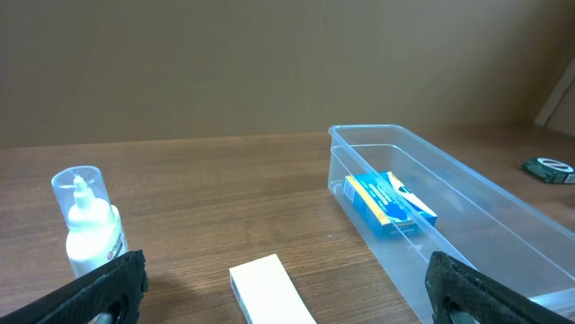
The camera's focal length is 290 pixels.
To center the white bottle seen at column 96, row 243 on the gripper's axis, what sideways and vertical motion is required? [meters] left by 0.138 m; down by 0.072 m
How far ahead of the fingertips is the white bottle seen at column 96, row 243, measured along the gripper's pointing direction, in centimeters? 9.1 cm
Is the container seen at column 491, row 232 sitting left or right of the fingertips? right
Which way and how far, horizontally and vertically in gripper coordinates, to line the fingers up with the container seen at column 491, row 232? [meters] right by 0.229 m; down by 0.140 m
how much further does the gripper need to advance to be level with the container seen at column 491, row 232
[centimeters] 18.7 cm
